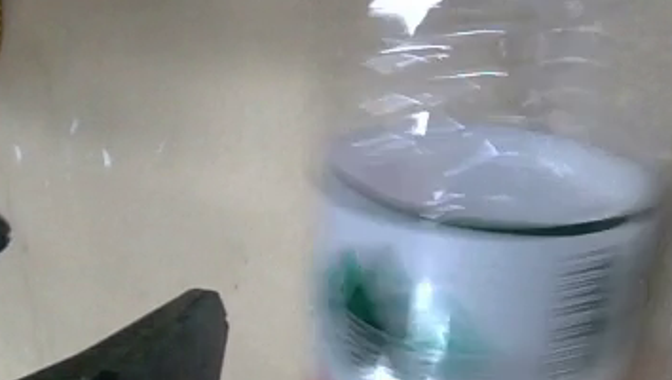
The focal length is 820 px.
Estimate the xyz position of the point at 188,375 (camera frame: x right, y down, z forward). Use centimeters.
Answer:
(-2.3, 2.9, 13.4)

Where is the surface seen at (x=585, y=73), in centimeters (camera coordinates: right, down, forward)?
(5.4, -2.5, 17.2)

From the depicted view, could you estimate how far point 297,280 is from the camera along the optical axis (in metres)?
0.262

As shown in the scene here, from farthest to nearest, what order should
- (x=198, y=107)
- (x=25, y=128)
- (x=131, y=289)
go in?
(x=25, y=128), (x=131, y=289), (x=198, y=107)

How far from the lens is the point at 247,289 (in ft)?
0.930

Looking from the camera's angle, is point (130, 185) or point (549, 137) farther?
point (130, 185)

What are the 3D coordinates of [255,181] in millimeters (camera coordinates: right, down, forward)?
(-24, -3, 264)

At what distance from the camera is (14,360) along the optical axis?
45.0 centimetres

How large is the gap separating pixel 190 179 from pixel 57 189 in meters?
0.097

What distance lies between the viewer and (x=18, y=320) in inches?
16.97

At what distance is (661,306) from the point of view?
0.174m

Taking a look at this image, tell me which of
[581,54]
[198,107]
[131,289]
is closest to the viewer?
[581,54]

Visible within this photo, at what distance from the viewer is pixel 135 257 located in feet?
1.083

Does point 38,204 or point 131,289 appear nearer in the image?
point 131,289

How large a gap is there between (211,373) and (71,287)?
0.811ft

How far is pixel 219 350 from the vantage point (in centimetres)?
14.9

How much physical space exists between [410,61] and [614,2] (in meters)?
0.057

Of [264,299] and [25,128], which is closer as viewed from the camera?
[264,299]

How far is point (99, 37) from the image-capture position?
0.998ft

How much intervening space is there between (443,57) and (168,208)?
0.141 meters

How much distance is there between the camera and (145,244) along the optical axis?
1.057 feet

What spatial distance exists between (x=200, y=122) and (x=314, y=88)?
2.22 inches

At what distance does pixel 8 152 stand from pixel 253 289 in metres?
0.160
